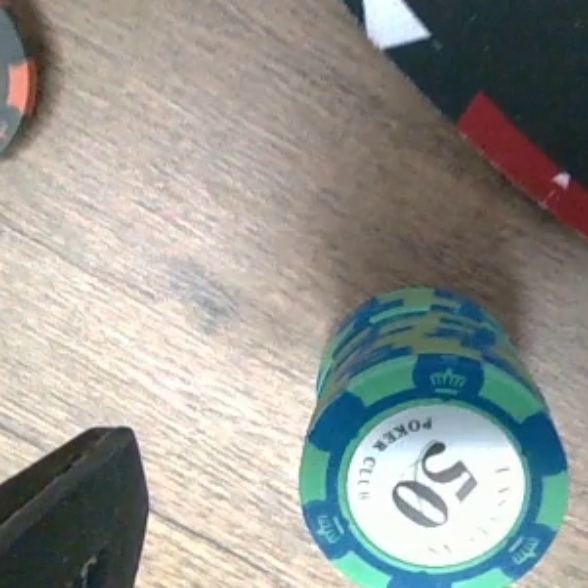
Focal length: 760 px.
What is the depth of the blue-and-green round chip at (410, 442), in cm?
11.0
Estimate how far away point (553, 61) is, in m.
0.138
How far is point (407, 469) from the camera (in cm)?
11.0
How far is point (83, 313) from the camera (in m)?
0.151
